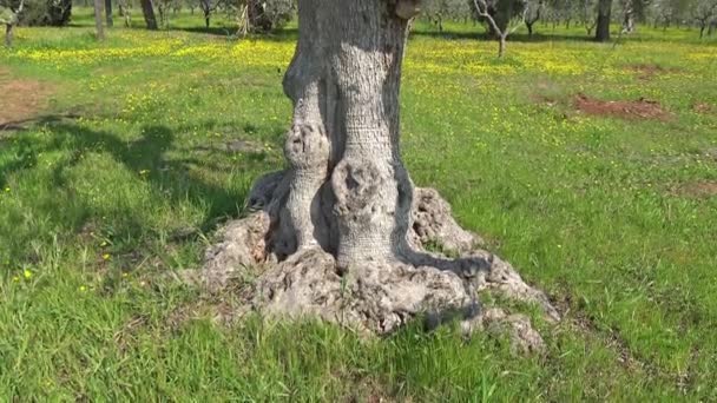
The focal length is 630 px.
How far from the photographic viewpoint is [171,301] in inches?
152

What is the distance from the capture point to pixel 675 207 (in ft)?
24.5

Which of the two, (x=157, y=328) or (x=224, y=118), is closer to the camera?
(x=157, y=328)

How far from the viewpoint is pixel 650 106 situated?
1598 cm

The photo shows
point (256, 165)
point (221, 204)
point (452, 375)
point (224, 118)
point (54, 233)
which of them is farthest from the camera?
point (224, 118)

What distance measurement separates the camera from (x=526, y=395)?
3025mm

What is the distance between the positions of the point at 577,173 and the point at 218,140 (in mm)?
5499

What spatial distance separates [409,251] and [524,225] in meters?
2.09

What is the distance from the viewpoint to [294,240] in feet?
15.0

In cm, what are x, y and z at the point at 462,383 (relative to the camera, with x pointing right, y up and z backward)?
(50, -88, -303)

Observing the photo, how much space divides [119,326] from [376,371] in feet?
5.08

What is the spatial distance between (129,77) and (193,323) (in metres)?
16.9

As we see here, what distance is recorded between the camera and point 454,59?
26.8 metres

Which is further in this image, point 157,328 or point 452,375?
point 157,328

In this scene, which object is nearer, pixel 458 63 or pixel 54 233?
pixel 54 233

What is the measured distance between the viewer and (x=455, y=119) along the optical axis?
13164 mm

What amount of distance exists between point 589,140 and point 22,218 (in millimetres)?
10120

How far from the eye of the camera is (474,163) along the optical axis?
9133mm

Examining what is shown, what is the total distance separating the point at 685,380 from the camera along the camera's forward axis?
11.9ft

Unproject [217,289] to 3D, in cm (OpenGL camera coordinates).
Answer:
(-92, -57, -407)

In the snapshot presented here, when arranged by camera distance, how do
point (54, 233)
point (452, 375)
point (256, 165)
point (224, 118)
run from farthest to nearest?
point (224, 118), point (256, 165), point (54, 233), point (452, 375)

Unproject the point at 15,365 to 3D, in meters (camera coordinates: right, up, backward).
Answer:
(-1.73, -0.83, -3.15)

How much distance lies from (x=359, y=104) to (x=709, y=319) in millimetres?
2934
